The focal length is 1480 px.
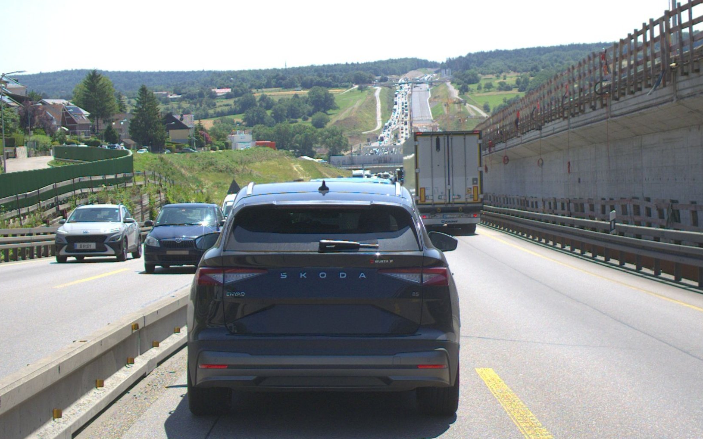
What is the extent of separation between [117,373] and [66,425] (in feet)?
6.54

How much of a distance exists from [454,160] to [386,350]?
156 ft

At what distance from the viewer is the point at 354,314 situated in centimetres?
896

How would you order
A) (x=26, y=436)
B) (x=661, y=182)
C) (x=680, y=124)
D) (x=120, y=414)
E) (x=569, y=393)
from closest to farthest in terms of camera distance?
1. (x=26, y=436)
2. (x=120, y=414)
3. (x=569, y=393)
4. (x=680, y=124)
5. (x=661, y=182)

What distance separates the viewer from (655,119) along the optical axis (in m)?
44.6

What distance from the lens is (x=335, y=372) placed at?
28.9ft

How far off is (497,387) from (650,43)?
1267 inches

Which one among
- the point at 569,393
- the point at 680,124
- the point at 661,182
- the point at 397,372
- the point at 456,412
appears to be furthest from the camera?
the point at 661,182

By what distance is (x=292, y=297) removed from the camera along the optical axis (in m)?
8.89

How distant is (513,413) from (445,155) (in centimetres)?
4598

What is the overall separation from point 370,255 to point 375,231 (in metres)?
0.22

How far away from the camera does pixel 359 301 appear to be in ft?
29.2

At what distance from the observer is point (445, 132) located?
56.0 meters

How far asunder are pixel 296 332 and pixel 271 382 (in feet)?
1.16

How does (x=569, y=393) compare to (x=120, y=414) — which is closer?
(x=120, y=414)

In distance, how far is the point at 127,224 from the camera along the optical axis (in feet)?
128

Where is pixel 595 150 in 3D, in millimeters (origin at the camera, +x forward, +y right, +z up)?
(62182, 10246, 2886)

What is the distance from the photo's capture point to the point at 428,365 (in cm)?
888

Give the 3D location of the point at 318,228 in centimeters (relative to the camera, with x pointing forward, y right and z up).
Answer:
(904, -20, -6)

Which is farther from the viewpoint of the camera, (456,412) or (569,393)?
(569,393)

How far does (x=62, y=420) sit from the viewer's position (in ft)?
28.3

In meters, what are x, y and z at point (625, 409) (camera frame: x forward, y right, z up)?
(10.60, 1.97, -1.35)

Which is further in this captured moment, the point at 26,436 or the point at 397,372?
the point at 397,372
